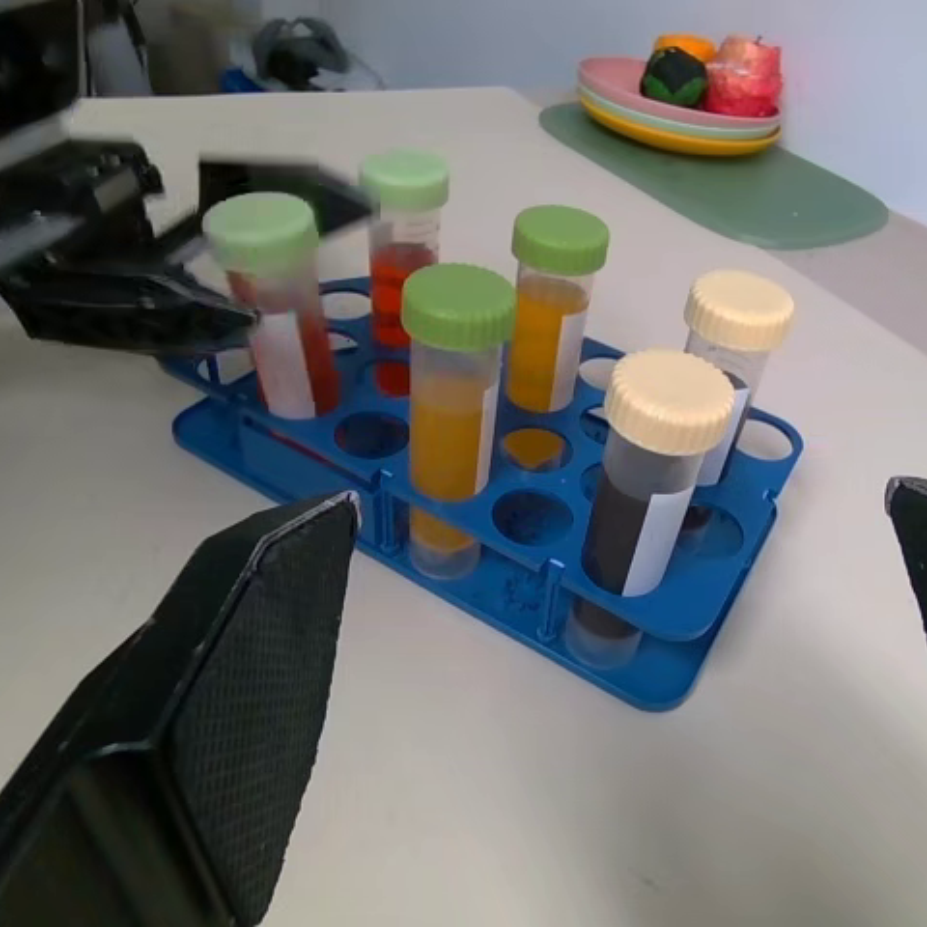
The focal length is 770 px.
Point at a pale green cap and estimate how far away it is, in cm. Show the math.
Position in the image: (259, 232)
Opposite edges: (205, 234), (317, 234)
Size in the image = 317 - 205 = 112 px
True size ≈ 3.4 cm
Depth = focal length × true size / size in the image = 770 × 3.4 / 112 = 23.4 cm
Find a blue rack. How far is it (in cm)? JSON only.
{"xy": [530, 516], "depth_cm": 27.4}
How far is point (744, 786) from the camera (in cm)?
24.7
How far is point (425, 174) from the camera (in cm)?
28.8
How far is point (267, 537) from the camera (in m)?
0.08
